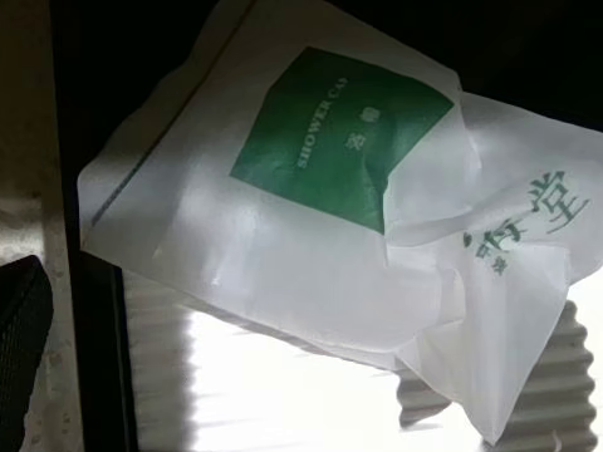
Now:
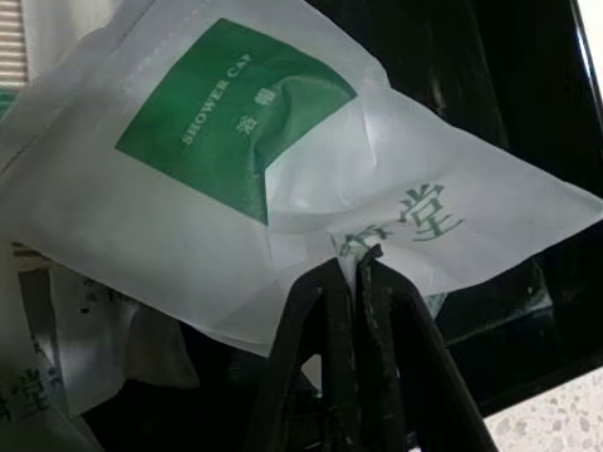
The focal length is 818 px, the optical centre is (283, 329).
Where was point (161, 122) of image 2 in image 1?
moved
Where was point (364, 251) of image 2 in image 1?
moved
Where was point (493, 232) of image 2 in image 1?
moved
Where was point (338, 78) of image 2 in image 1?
moved
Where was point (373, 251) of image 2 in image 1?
moved
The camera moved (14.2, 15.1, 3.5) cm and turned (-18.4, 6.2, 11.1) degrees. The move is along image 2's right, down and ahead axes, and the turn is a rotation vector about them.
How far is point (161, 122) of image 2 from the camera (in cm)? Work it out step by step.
Match in image 1: it moved, so can't triangulate
Estimated depth ≈ 15.9 cm
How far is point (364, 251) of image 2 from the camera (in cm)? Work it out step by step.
Match in image 1: it moved, so can't triangulate
Estimated depth ≈ 14.5 cm
